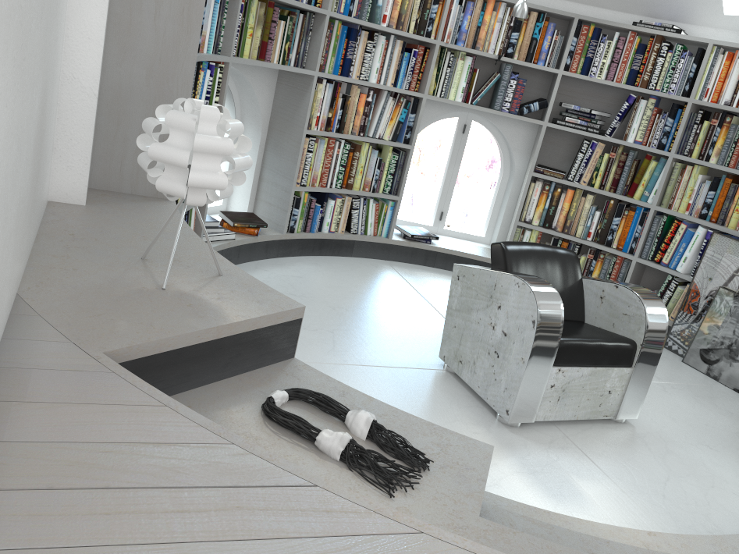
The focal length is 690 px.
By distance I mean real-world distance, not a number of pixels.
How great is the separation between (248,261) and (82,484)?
3.49m

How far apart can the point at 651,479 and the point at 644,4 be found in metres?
3.52

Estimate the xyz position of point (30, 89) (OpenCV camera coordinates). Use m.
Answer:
(-0.74, -0.41, 1.49)

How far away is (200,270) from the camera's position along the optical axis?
2177 millimetres

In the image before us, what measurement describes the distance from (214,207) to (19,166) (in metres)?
3.42

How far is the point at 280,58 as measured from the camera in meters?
4.23

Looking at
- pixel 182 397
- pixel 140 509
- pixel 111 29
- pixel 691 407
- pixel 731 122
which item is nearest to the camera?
pixel 140 509

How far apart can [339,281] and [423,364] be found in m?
1.18

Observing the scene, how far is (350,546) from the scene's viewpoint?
1.13 m

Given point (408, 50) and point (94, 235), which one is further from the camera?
point (408, 50)

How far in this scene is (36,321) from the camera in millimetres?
1601

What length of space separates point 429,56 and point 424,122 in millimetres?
596

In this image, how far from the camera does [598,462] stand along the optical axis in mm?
3067

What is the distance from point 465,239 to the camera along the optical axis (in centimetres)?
588

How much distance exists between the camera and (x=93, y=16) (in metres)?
2.34

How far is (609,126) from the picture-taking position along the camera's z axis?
17.3ft

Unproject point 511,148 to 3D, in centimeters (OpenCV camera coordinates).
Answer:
(114, -103, 554)

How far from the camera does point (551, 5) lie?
5.21m

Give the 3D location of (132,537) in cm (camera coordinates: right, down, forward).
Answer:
(-35, 39, 103)

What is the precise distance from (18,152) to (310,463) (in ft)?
3.05

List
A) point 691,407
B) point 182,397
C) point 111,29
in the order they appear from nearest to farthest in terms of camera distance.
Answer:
point 182,397 → point 111,29 → point 691,407

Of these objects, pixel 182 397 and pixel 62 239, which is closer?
pixel 182 397

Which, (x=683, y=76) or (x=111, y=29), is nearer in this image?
(x=111, y=29)
